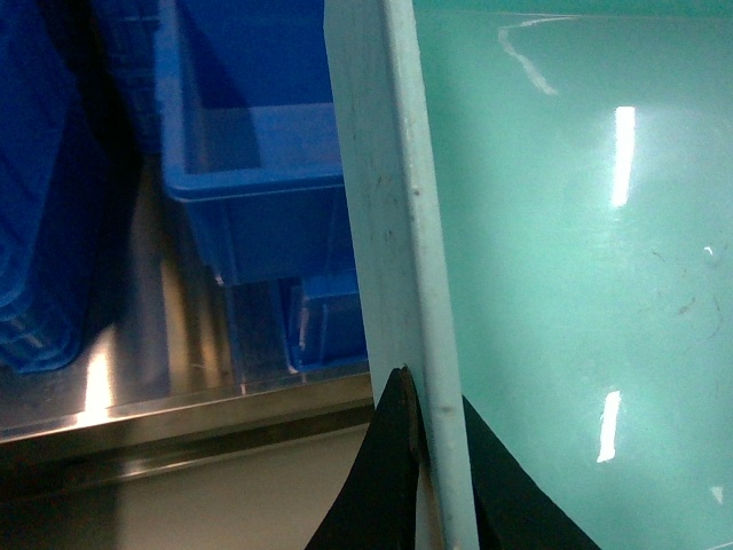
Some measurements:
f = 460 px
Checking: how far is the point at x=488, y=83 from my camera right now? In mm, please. about 186 mm
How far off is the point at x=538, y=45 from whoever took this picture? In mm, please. about 192 mm
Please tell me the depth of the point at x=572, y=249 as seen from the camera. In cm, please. about 18.5 cm
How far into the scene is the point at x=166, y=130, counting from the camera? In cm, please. about 40.3 cm
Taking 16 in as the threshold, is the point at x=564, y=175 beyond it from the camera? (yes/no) no
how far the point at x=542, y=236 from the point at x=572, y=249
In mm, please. about 14 mm
